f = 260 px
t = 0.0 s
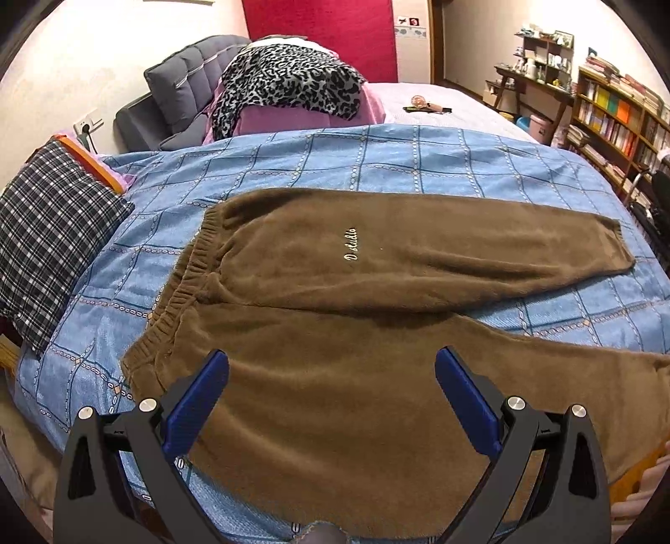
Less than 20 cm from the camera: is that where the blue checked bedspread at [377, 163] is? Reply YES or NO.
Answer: NO
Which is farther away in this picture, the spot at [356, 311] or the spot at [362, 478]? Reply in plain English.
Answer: The spot at [356, 311], by depth.
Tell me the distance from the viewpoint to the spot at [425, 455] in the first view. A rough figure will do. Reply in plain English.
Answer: 17 cm or so.
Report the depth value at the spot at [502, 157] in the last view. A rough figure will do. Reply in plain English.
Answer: That's 50 cm.
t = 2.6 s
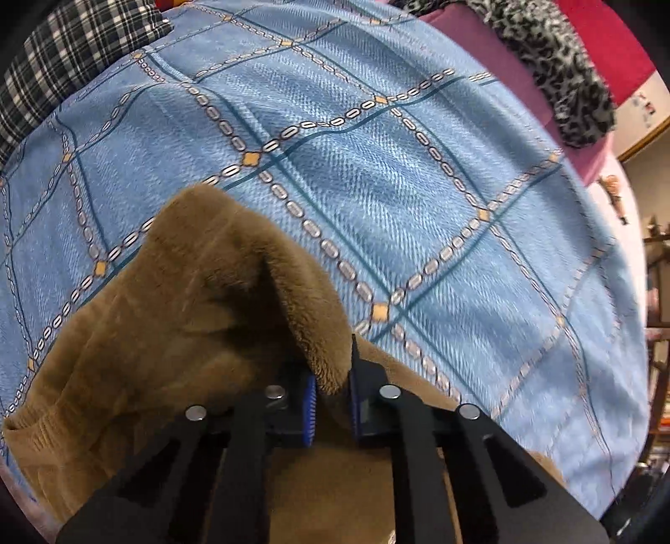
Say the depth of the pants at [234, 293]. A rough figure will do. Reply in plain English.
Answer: The pants at [234, 293] sit about 11 cm away.
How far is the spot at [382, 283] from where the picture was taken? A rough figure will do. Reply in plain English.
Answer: The spot at [382, 283] sits about 16 cm away.
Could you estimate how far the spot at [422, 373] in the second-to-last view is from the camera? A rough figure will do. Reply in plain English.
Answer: Roughly 24 cm.
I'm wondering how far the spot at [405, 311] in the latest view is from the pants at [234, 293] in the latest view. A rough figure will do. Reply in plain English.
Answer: Close to 10 cm.
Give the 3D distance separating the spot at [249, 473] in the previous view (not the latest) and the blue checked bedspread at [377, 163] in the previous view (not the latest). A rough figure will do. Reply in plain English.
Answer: 57 cm
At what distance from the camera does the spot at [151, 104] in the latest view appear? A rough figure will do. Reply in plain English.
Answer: Maybe 14 cm.
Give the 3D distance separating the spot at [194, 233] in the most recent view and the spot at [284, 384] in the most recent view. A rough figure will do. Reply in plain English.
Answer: Estimated: 8 cm.
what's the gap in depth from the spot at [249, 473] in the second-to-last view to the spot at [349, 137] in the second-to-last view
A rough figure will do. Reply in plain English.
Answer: Around 39 cm, I think.
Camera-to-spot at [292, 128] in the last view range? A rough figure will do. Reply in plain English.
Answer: 16 cm, roughly.
